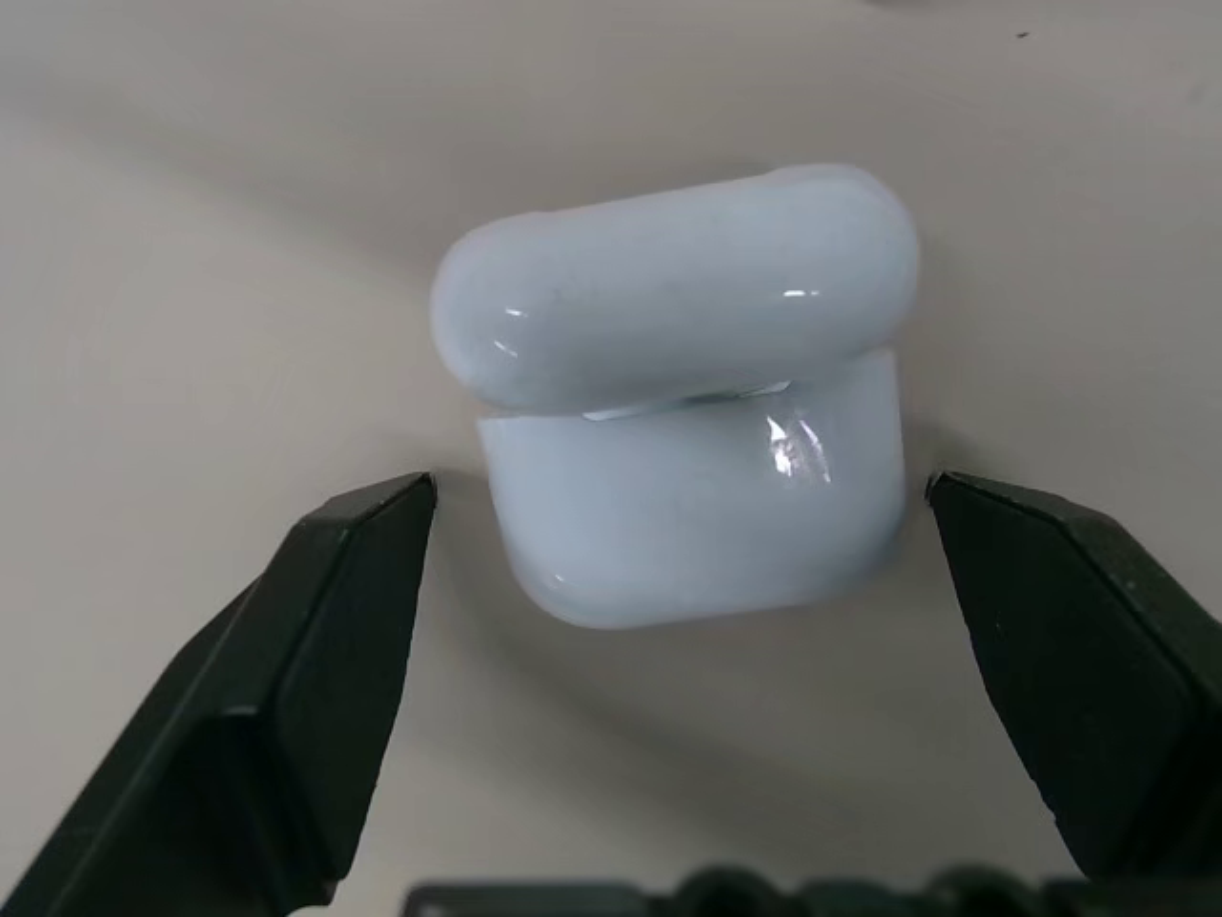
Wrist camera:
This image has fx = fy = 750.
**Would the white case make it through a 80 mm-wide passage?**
yes

